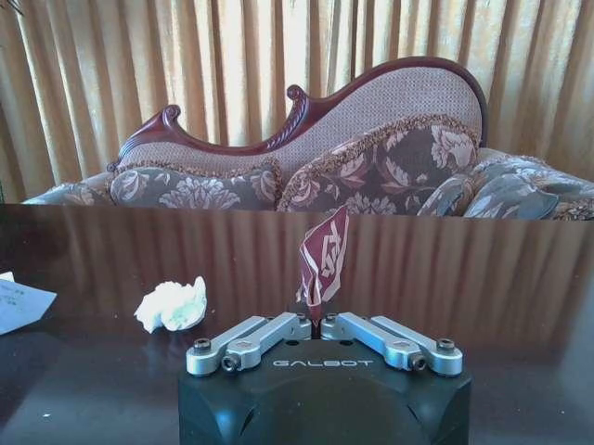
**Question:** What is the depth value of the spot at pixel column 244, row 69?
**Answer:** 6.6 ft

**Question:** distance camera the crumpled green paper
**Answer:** crumpled green paper not found

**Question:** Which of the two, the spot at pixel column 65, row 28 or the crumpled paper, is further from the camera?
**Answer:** the spot at pixel column 65, row 28

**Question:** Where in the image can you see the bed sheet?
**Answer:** not in this picture

